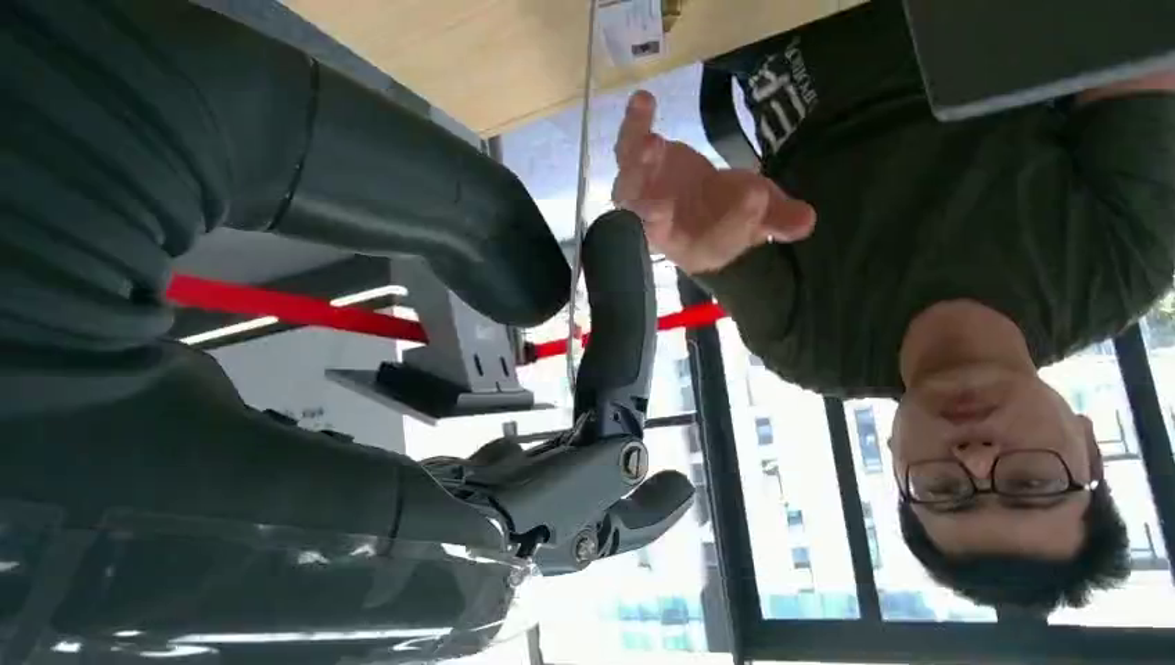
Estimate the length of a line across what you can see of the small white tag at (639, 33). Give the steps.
Physical size ≈ 5.9 cm
Edges: (597, 33), (664, 33)
Apparent size = 664 - 597 = 67 px
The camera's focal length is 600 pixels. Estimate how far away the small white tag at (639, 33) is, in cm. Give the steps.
Depth = focal length × physical size / apparent size = 600 × 5.9 / 67 = 52.8 cm
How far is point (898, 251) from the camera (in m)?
0.671
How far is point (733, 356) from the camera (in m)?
3.089
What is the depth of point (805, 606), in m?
2.744
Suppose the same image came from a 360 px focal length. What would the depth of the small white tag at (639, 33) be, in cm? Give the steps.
Depth = focal length × physical size / apparent size = 360 × 5.9 / 67 = 31.7 cm
